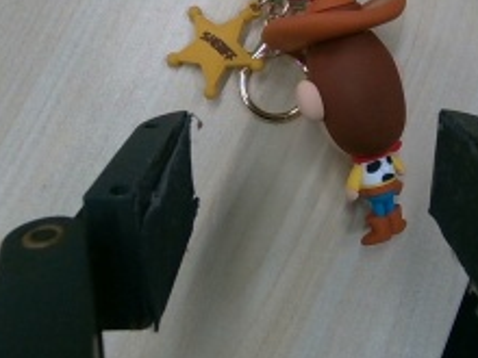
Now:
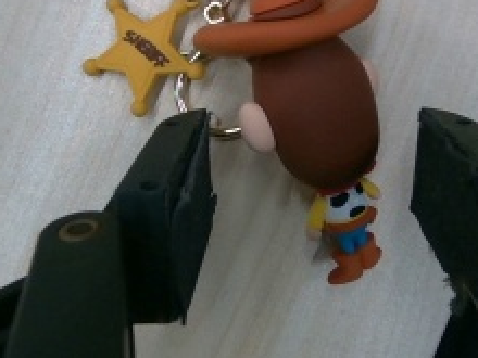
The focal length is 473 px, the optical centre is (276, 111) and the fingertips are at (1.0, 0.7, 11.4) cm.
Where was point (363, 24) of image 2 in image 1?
[393, 26]
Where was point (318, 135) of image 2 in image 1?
[358, 106]
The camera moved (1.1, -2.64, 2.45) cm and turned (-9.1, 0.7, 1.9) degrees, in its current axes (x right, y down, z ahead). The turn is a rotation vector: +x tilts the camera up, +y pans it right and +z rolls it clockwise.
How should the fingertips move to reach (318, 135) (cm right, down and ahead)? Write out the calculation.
In image 1: (358, 106)
Lens distortion: small
With the camera's turn undone = (358, 106) rotated by (9.1, -0.7, -1.9) degrees = (352, 28)
Parallax in y = 28 - 135 = -107 px
Pixels from centre = 28 - 111 = -83 px
Depth = (focal length × move down - pixels from centre × move ahead) / parallax = (473 × (-2.64) - (-83) × 2.45) / (-107) = (-1248.72 - (-203.35)) / (-107) = -1045.37 / (-107) = 9.8 cm
Right of the camera = (x - centre x) × depth / focal length = (318 - 276) × 9.8 / 473 = 0.9 cm
Down from the camera = (y - centre y) × depth / focal length = (135 - 111) × 9.8 / 473 = 0.5 cm
Offset = (right, down, depth) - fingertips = (0.9, 0.5, 9.8) - (1.0, 0.7, 11.4) = (-0.1, -0.2, -1.6) cm
Between the fingers? yes
